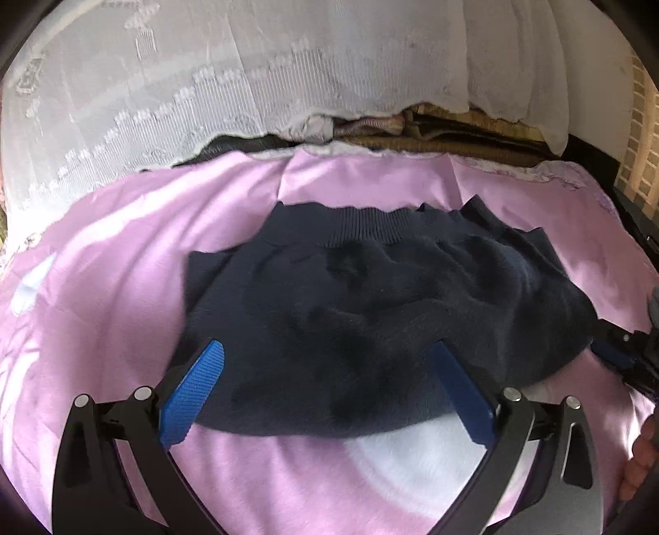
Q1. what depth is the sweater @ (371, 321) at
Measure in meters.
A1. Its depth is about 0.16 m.

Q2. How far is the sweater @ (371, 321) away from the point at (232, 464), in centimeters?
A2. 12 cm

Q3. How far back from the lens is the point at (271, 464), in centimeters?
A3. Looks like 10 cm.

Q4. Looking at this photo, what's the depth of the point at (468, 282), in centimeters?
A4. Close to 17 cm.

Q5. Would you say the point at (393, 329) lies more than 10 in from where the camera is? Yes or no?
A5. no

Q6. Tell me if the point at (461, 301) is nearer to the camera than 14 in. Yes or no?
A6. yes

